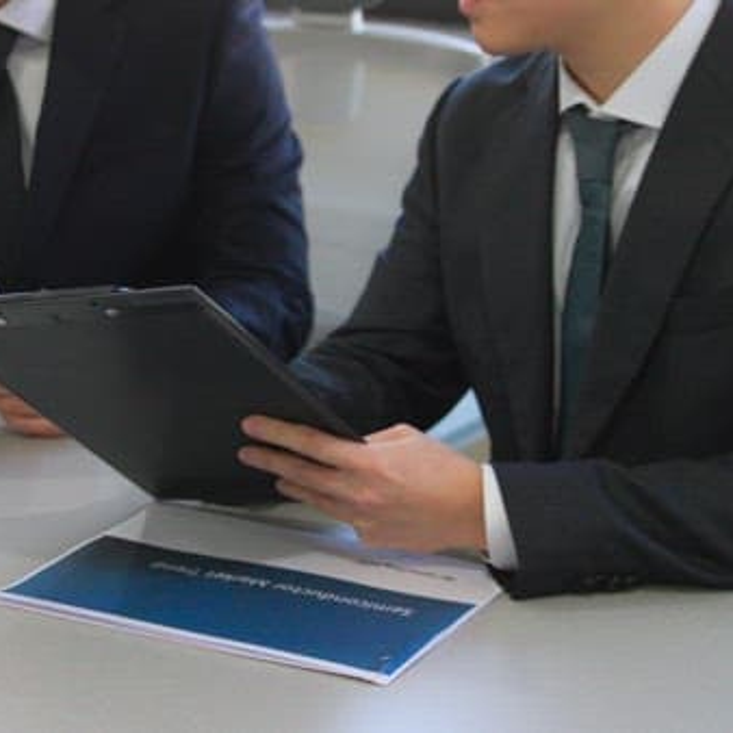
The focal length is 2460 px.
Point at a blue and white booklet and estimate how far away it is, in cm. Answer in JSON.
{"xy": [259, 590], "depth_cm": 145.7}
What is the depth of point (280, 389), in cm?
144.1
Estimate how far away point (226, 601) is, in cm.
144.1
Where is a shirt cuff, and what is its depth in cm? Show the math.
Position in the image: (497, 525)
Edges: (486, 465), (506, 569)
Apparent size = √((506 - 486)² + (569 - 465)²) = 106 px
Physical size ≈ 6.4 cm
Depth = focal length × physical size / apparent size = 2460 × 6.4 / 106 = 148.5 cm
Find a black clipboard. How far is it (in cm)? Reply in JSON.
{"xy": [137, 378], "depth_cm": 147.1}
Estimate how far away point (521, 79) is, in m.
1.741
